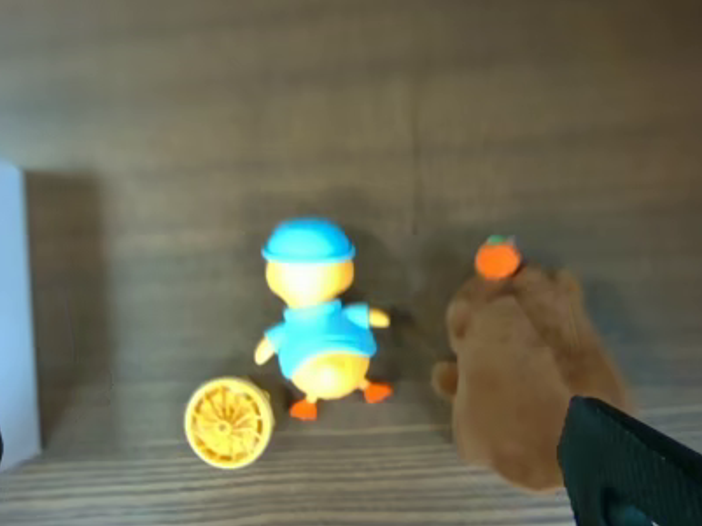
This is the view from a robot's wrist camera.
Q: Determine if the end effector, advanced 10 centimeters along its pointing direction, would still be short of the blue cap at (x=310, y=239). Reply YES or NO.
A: YES
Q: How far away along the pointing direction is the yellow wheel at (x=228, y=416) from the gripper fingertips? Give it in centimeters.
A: 18 centimeters
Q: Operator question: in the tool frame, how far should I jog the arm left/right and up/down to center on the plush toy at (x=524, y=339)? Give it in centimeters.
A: right 11 centimeters and down 10 centimeters
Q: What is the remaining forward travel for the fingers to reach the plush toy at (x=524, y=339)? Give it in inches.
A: 6 inches
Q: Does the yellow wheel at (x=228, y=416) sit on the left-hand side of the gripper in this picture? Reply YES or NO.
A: YES
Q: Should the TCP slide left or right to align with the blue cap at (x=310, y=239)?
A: right
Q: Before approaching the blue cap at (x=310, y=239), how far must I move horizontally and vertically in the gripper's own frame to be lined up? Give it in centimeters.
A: right 1 centimeter and down 8 centimeters
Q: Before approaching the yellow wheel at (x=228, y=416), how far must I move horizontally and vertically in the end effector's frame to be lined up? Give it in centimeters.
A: left 3 centimeters and down 17 centimeters
